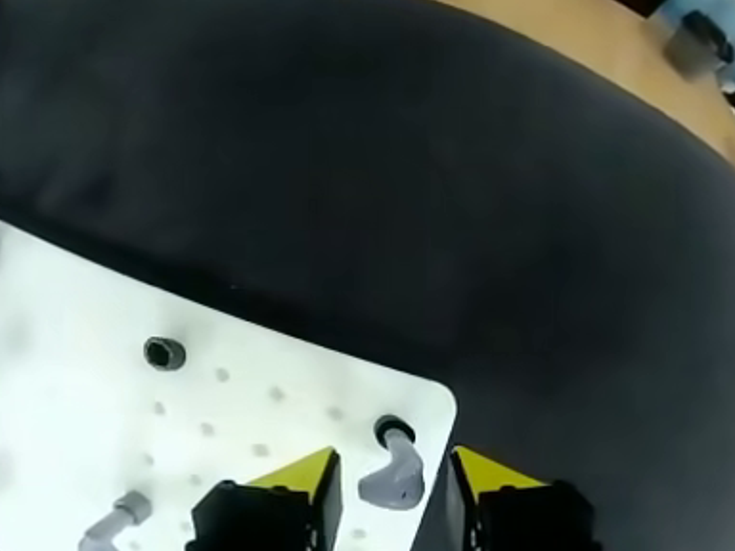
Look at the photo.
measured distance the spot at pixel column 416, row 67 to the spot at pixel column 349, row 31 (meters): 0.04
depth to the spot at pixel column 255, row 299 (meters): 0.14
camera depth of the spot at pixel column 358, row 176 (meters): 0.15
